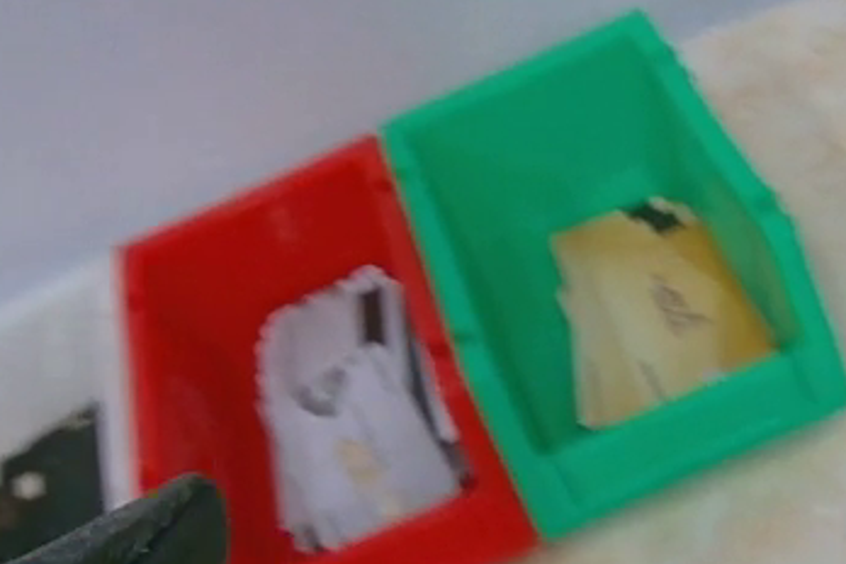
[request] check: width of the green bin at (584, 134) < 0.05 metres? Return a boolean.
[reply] false
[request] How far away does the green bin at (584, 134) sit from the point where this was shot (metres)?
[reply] I'd estimate 0.458 metres.
